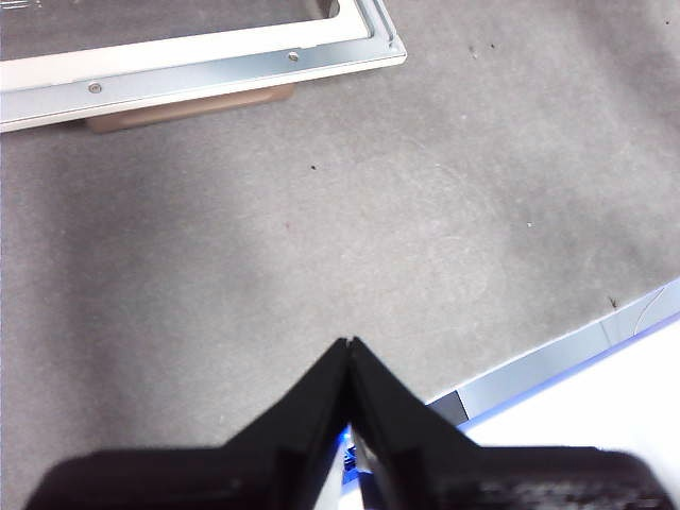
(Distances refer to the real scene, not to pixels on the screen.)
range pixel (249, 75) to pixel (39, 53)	138 mm
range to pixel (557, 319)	380 mm
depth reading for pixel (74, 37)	320 mm
